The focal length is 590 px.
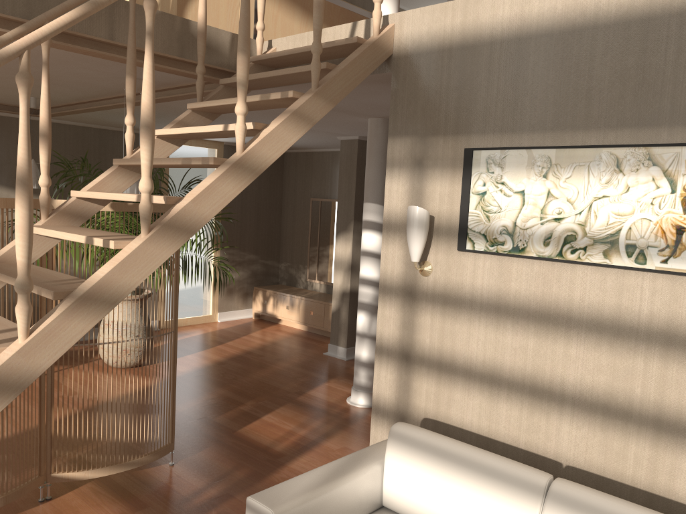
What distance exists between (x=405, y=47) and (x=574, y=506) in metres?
2.23

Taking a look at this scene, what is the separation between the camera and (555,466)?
2.59 metres

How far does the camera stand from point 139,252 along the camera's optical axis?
2.16 metres

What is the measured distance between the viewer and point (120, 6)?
10.2 ft

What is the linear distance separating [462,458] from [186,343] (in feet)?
16.2

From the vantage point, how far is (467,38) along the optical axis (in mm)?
2805

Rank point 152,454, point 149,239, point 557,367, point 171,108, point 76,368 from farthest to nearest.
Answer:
1. point 76,368
2. point 171,108
3. point 152,454
4. point 557,367
5. point 149,239

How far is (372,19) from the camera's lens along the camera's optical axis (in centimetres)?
319

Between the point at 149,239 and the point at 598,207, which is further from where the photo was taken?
the point at 598,207

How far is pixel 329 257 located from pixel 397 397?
16.3ft

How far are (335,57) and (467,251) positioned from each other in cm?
137

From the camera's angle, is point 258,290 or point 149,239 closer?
point 149,239

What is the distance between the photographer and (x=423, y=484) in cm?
246

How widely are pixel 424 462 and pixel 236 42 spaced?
2667 millimetres

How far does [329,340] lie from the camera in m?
7.28

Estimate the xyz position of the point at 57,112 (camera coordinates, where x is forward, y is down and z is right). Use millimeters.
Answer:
(5656, -1381, -2720)

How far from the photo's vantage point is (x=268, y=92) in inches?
154

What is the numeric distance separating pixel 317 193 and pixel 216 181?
230 inches

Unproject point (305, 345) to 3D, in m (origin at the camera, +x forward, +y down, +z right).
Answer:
(6.98, 1.04, -0.44)

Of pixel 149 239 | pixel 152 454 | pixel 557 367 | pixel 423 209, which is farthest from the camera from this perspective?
pixel 152 454

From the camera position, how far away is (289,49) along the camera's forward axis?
3633 millimetres

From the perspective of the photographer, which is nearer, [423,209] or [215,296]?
[423,209]

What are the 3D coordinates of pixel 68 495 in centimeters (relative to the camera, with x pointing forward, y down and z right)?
(331, 133, -153)
